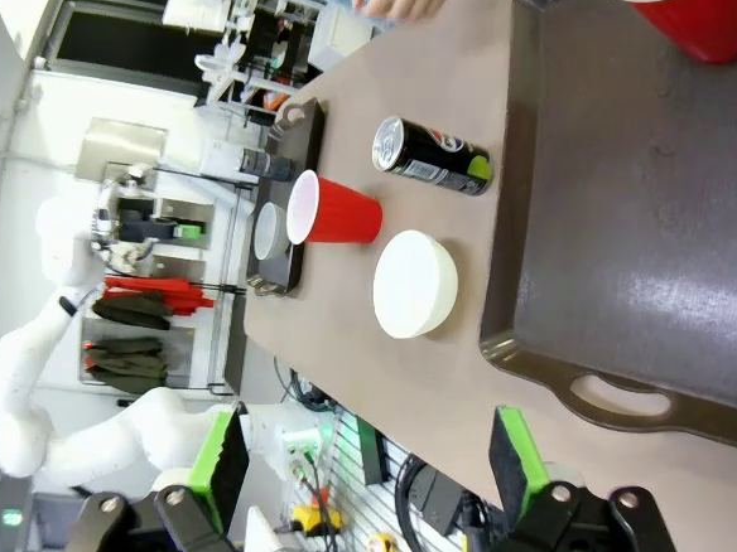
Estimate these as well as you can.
Input: Does the gap between the lens and the bowl at (417,284) exceed 40 inches? Yes or no?
Output: No
Input: What's the z-distance of pixel (311,474) from the camera?
Output: 36.3 inches
Input: Work out which of pixel (15,212) and the can at (430,154) is closer to the camera.
Output: The can at (430,154)
Input: Give me the depth of pixel (145,145).
Output: 138.6 inches
Input: How far away does pixel (439,378) sit from the point where this was shot?
Output: 18.9 inches
Input: Where along the depth axis is pixel (149,275), counting from the camera?
Output: 143.8 inches
Input: depth of pixel (314,34)
Output: 101.2 inches
